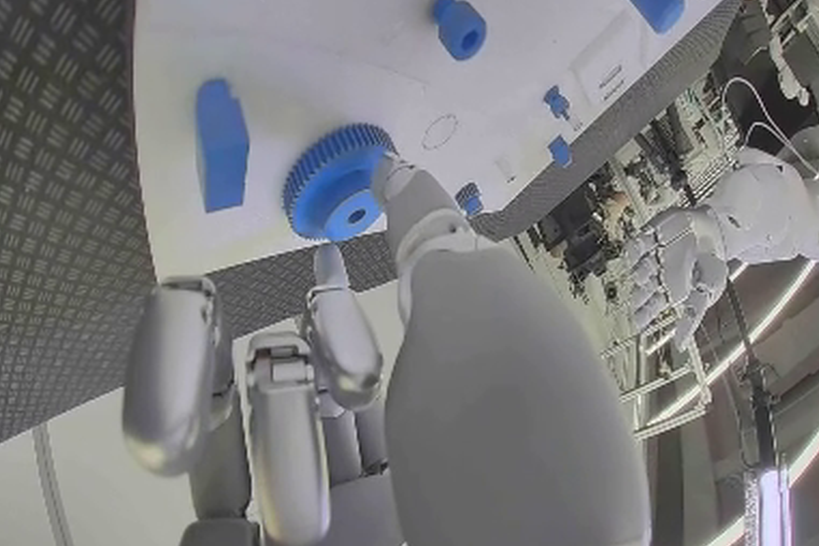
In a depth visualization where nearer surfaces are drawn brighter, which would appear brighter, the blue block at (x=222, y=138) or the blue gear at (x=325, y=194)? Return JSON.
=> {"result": "the blue block"}
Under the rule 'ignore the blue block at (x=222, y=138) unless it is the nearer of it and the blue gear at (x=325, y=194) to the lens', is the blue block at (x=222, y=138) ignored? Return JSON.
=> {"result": "no"}
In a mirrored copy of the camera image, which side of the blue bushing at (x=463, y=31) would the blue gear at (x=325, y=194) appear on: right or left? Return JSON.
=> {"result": "right"}
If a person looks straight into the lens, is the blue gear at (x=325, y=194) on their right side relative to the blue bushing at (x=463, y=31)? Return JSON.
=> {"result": "yes"}
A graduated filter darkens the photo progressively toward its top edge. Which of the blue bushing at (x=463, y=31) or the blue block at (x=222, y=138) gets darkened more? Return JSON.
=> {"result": "the blue bushing"}
